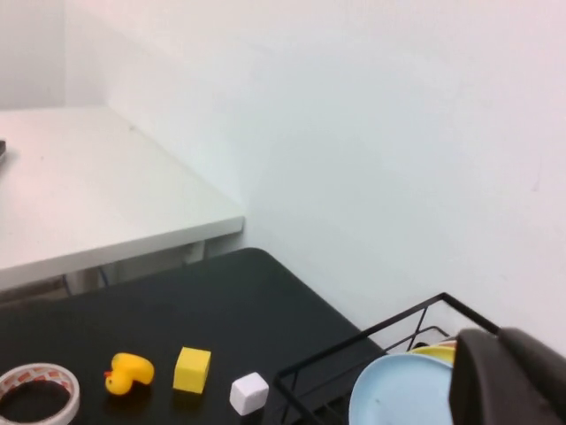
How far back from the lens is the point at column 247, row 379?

~632 millimeters

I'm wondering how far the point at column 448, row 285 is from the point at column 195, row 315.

~344 millimeters

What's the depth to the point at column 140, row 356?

~663 millimeters

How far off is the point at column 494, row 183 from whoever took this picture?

~634 millimeters

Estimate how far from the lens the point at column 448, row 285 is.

~717 millimeters

